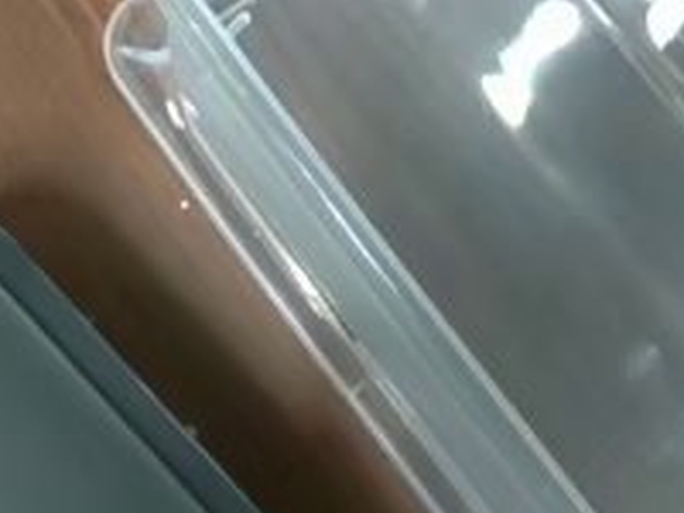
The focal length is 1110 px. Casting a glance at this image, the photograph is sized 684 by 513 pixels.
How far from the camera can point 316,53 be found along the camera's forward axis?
0.310m

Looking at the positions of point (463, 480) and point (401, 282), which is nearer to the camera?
point (401, 282)

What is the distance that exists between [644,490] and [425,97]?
0.122 meters

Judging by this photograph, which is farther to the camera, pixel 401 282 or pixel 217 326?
pixel 217 326

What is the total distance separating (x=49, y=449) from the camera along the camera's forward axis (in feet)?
0.922

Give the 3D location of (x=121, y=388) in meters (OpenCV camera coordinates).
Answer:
(-0.056, 0.033, 0.280)

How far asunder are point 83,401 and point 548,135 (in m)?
0.147

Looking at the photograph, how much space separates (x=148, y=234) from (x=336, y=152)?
5.6 centimetres

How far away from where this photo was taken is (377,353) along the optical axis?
0.977 ft

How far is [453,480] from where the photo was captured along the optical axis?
0.974 ft

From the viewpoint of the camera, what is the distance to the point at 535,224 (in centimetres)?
31.2

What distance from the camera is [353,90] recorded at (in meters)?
0.310

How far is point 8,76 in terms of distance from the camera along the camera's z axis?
298 millimetres

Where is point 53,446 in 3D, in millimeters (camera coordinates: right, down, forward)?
(-73, 48, 281)

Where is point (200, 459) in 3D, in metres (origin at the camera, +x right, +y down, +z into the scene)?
(-0.036, 0.050, 0.280)

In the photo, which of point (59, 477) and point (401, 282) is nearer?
point (401, 282)

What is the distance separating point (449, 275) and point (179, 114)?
0.282 ft

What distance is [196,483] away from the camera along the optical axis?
0.284 meters

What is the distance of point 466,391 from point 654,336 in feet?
0.369

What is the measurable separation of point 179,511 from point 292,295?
0.062 metres

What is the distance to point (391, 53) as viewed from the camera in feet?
1.030
